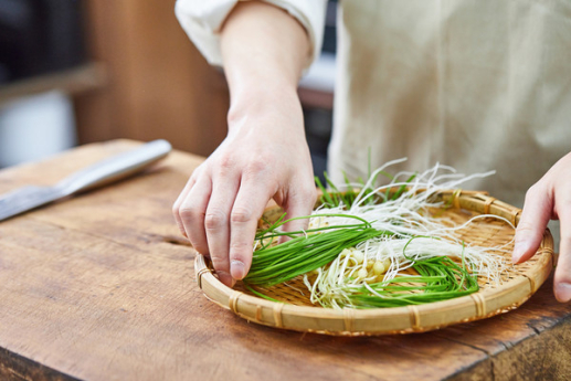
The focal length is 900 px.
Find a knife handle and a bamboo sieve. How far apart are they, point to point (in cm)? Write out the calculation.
Knife handle: at (115, 167), depth ≈ 101.1 cm
Bamboo sieve: at (400, 316), depth ≈ 61.0 cm
Difference across the image ≈ 29.2 cm
Depth difference = 101.1 - 61.0 = 40.1 cm
Total distance = √(difference across the image² + depth difference²) = √(29.2² + 40.1²) = 49.6 cm
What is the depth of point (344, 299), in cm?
67.6
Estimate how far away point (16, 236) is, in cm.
85.8
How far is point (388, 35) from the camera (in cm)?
97.3
